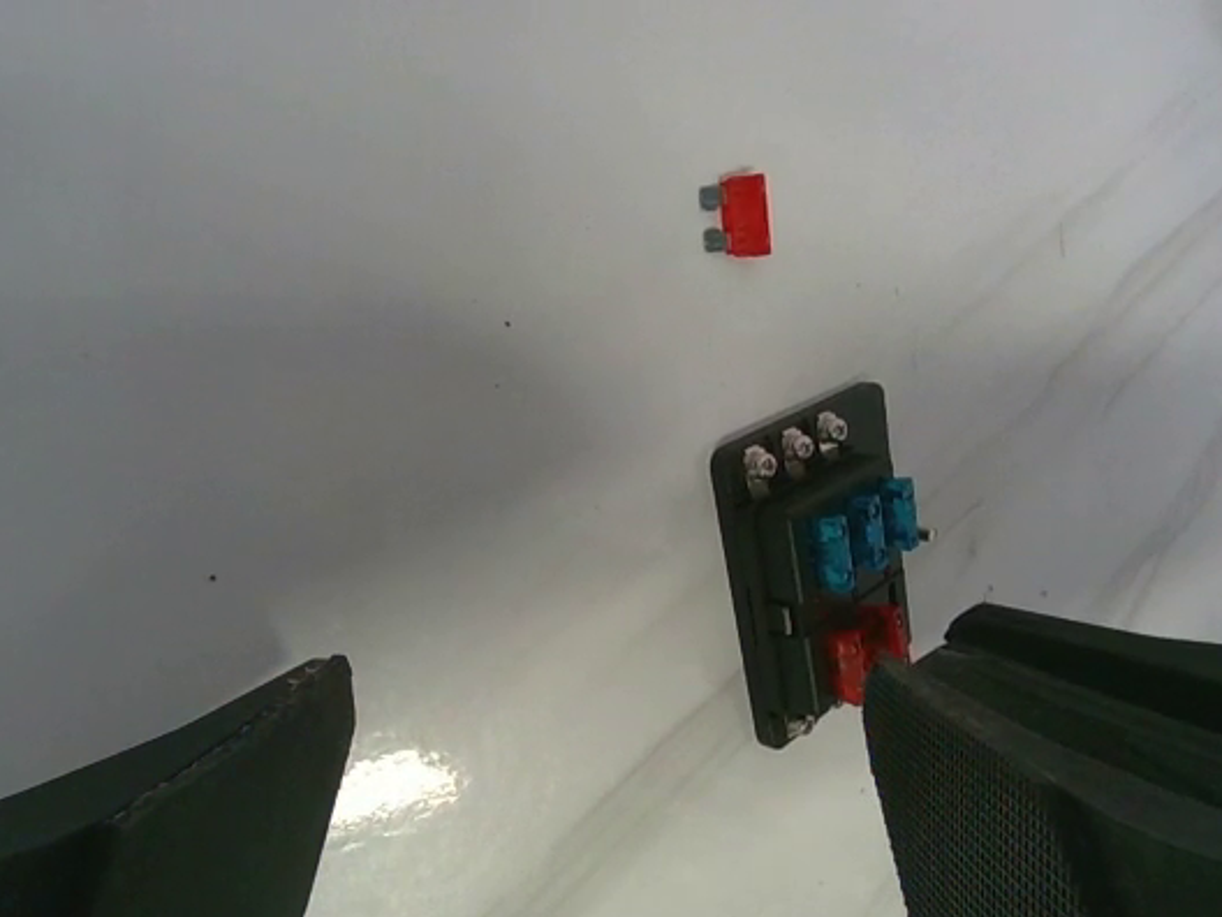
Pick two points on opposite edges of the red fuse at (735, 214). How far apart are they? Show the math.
Real span ≈ 1.8 cm
Edges: (735, 174), (735, 255)
Apparent span = 255 - 174 = 81 px
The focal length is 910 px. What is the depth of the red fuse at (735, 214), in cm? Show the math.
Distance = focal length · real span / apparent span = 910 · 1.8 / 81 = 20.2 cm
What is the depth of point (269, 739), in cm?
12.1
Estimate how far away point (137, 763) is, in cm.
10.1
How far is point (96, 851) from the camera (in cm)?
8.5
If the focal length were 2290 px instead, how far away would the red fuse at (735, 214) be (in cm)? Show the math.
Distance = focal length · real span / apparent span = 2290 · 1.8 / 81 = 50.9 cm
